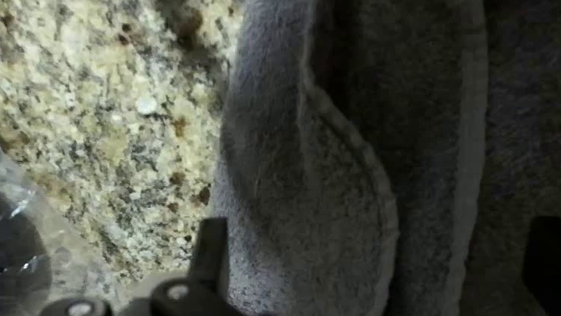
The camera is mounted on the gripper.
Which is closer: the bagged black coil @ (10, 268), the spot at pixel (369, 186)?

The spot at pixel (369, 186) is closer.

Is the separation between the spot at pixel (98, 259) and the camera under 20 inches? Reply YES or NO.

YES

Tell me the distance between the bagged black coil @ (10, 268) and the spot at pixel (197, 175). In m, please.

0.107 metres

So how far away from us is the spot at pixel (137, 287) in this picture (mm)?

Somewhere near 306 millimetres.

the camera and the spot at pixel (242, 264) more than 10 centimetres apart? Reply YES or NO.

YES

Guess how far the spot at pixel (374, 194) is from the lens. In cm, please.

I'd estimate 19.6 centimetres.

